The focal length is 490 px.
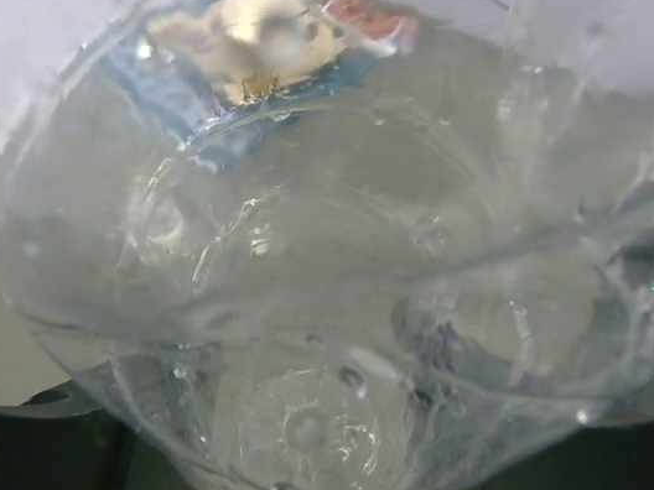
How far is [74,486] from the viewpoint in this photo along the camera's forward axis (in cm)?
3.0

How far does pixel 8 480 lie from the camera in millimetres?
30

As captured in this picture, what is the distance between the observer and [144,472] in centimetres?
3.0

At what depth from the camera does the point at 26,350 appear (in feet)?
1.510

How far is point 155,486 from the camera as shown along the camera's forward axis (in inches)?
1.17

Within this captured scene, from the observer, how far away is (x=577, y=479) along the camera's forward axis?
0.031 metres
